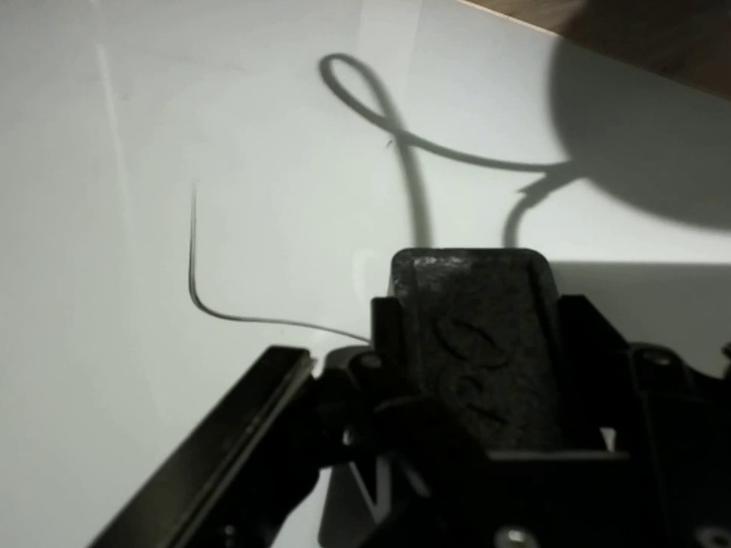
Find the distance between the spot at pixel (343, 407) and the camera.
The camera is 116 mm from the spot at pixel (343, 407).
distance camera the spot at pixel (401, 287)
Roughly 159 mm.
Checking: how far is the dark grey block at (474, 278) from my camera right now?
162 mm.
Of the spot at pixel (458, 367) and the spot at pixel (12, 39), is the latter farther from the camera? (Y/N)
Y
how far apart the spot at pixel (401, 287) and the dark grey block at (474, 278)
That's roughly 22 mm.
